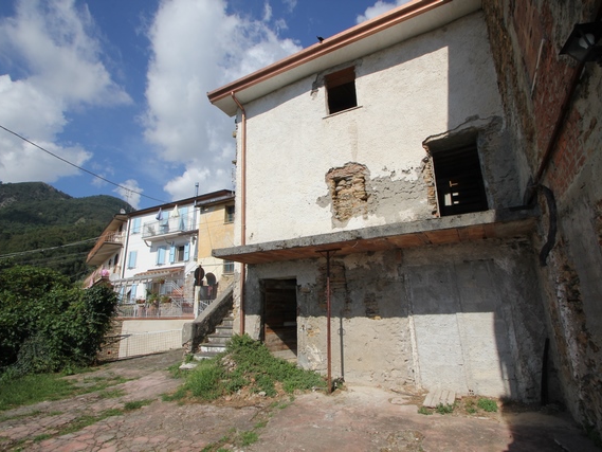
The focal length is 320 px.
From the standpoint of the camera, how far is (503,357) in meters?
5.19

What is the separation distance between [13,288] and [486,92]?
14466 millimetres

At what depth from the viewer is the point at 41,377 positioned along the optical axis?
8.07m

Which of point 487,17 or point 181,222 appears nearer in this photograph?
point 487,17

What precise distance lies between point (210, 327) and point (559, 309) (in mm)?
8081

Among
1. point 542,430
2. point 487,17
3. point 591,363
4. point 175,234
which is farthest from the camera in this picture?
point 175,234

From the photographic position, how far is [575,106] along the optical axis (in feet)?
9.10

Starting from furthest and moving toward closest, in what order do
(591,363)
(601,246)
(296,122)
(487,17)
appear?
(296,122)
(487,17)
(591,363)
(601,246)

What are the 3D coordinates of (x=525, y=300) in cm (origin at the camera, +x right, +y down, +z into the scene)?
(365, 121, 516)

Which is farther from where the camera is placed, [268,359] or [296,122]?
[296,122]

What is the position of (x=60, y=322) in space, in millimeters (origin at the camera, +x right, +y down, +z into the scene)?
(-6982, 2798, 9127)

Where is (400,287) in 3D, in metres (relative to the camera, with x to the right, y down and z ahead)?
(1.94, 1.20, 6.16)

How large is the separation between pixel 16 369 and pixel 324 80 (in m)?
11.0

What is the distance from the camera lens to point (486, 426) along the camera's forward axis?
14.2 ft

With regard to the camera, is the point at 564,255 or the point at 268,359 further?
the point at 268,359

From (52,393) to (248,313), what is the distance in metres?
4.44

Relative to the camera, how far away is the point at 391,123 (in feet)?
23.1

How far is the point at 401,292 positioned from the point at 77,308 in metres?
9.47

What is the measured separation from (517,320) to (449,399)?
1.70 metres

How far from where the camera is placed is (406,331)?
596 centimetres

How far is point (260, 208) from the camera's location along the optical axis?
27.8 ft

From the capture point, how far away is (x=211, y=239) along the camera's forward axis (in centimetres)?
2332

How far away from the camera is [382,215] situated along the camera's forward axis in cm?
671
